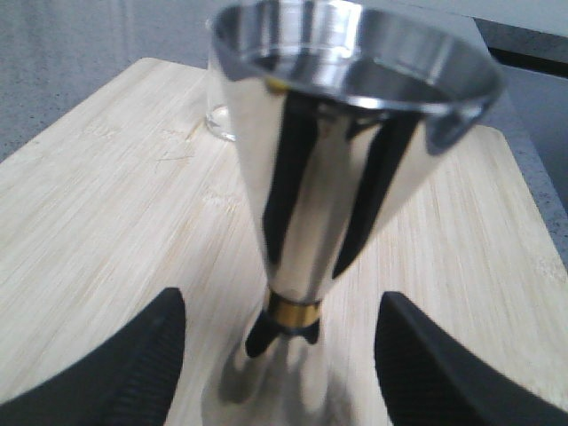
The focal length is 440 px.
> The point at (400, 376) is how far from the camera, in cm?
~9.7 centimetres
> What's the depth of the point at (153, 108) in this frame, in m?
~0.280 metres
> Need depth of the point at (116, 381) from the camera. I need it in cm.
~7.2 centimetres
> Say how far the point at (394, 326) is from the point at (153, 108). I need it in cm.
~22.5 centimetres
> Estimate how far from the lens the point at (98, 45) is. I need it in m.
~0.395 metres
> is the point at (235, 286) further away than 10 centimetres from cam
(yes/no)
Yes
